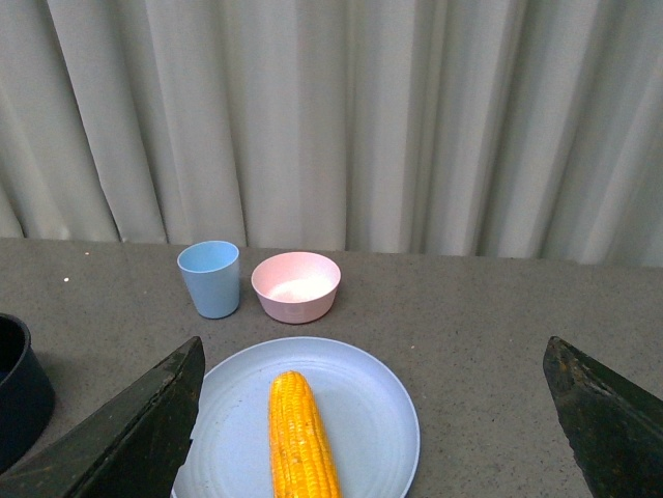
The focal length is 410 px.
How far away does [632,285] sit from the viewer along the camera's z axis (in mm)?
616

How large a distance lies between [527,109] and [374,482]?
537 millimetres

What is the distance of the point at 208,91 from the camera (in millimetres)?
571

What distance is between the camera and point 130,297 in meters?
0.596

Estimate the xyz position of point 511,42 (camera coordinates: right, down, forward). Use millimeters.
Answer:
(237, -281, 541)

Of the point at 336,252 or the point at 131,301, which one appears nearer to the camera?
the point at 131,301

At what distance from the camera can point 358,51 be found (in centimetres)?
57.1

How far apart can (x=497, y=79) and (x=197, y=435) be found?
56.5 centimetres

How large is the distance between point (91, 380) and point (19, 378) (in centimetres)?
9.4

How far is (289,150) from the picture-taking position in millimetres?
615

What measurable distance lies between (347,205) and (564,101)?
0.345 meters

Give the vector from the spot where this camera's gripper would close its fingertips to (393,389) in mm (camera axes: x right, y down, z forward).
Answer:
(54, 115, 318)

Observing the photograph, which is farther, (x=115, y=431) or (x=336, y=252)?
(x=336, y=252)

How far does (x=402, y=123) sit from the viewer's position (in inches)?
23.48

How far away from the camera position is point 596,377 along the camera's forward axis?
8.2cm

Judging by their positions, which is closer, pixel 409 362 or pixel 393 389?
pixel 393 389

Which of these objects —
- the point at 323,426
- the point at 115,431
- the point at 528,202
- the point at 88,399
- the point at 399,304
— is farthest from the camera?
the point at 528,202

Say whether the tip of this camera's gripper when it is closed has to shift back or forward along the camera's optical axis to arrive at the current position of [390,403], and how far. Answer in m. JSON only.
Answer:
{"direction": "forward", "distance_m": 0.314}

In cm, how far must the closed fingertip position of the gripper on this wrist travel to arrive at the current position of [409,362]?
40.4

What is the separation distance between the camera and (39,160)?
2.111 feet

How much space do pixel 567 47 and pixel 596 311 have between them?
35.4 centimetres

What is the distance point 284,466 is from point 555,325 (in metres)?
0.402

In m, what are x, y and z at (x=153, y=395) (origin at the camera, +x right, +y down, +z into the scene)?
(-0.033, 0.026, 0.076)

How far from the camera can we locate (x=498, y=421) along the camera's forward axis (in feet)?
1.346

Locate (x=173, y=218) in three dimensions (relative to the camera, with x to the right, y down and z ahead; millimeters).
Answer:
(-274, -62, 711)

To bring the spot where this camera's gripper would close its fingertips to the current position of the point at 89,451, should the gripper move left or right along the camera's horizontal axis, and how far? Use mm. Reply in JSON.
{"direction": "left", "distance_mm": 46}

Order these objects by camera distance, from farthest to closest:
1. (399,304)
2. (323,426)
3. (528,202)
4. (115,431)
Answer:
(528,202), (399,304), (323,426), (115,431)
